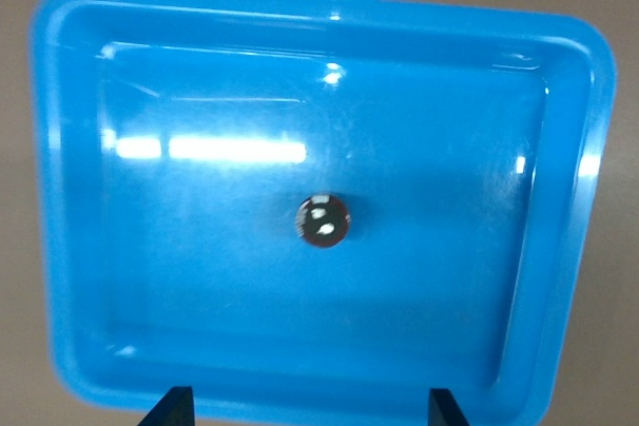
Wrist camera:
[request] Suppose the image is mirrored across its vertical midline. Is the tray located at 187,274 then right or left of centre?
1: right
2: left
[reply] 1
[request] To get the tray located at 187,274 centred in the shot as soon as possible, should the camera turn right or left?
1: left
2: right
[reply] 1
